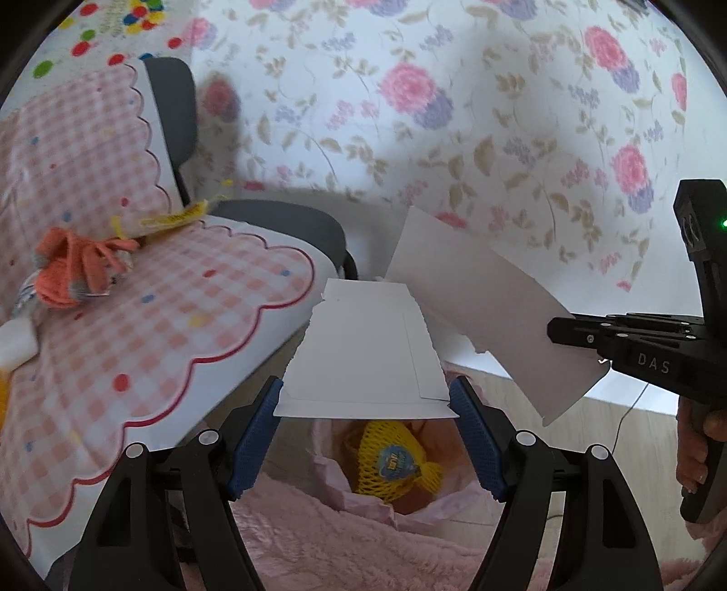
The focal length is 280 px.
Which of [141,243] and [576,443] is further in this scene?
[576,443]

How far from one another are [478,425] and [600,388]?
1.021m

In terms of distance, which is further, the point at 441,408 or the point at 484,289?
the point at 484,289

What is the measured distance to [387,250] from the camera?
0.649 m

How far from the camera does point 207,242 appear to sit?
31.1 cm

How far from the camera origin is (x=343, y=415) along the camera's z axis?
0.353 ft

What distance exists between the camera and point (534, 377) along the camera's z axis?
0.605 ft

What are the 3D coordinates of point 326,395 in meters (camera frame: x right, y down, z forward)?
(-0.017, 0.037, 0.116)

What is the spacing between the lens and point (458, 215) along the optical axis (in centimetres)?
54.1

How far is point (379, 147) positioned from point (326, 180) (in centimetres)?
14.6

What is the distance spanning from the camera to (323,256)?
0.301 metres

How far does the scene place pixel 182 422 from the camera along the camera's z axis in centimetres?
15.8

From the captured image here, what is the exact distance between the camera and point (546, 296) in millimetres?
168

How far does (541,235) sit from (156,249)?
2.291 ft

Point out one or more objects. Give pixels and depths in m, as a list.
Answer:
- flat white torn card sheet (364, 359): 0.141 m

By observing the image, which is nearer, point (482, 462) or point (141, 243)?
point (482, 462)

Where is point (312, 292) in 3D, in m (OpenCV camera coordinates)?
(-0.051, -0.017, 0.269)

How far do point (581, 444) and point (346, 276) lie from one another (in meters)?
0.851
